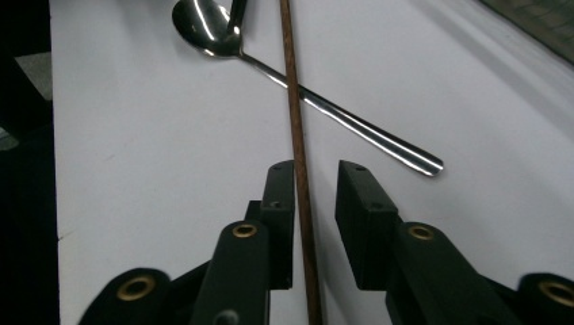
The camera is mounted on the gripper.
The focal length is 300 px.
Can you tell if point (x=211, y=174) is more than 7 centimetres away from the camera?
yes
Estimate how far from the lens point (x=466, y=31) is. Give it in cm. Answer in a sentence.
From the lens, point (x=466, y=31) is about 16 centimetres away.
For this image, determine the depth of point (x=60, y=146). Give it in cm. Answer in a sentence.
Relative to the camera, point (x=60, y=146) sits at a depth of 17 centimetres.
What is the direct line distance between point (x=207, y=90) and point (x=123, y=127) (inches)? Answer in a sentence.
Between point (x=207, y=90) and point (x=123, y=127), the distance is 2 inches.
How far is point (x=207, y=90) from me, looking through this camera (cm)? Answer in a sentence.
The distance from the camera to point (x=207, y=90) is 17 centimetres.
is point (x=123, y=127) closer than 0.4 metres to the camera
yes
